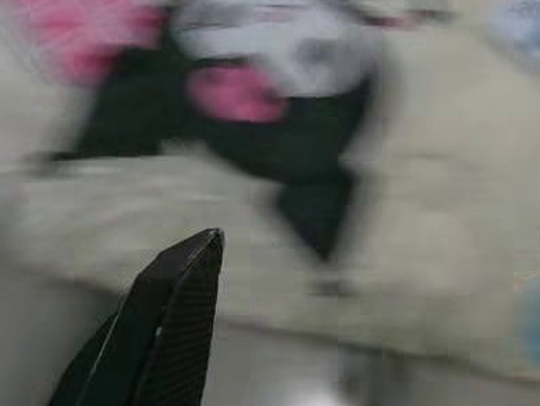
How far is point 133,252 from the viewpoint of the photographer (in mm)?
361

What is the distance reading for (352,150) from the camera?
327mm

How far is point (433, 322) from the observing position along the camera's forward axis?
34.3cm

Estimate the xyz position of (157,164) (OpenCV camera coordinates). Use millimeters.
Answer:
(-65, -23, 337)

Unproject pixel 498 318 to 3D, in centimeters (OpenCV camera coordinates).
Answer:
(14.0, 7.1, 33.0)

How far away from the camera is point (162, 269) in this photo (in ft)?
0.315

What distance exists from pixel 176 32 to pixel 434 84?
0.162 meters

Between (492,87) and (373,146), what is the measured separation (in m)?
0.087

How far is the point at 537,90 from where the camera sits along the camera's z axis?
324 millimetres

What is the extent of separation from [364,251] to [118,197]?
15.1 centimetres

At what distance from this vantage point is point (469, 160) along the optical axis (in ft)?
1.059

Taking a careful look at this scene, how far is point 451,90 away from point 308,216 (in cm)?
11.8

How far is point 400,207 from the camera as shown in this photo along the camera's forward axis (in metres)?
0.328

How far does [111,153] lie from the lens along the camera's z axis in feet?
1.112

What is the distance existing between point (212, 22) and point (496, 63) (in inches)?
7.11

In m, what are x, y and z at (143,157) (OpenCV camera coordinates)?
(-0.073, -0.027, 0.337)

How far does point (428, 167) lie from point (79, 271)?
22.8 cm

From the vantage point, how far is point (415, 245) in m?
0.331
